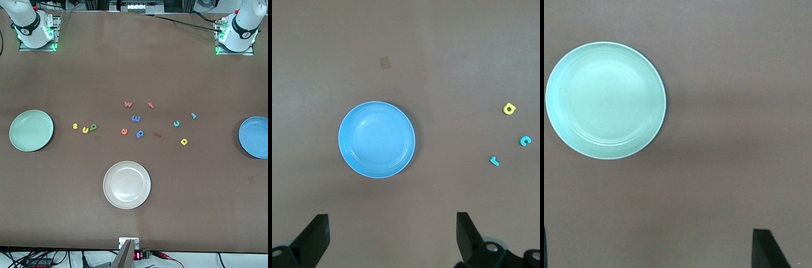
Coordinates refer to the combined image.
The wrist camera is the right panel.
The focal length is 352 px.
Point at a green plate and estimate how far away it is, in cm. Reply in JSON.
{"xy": [606, 100], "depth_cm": 60.1}
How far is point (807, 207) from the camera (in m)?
0.649
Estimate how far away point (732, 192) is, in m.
0.642
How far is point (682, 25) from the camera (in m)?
0.578
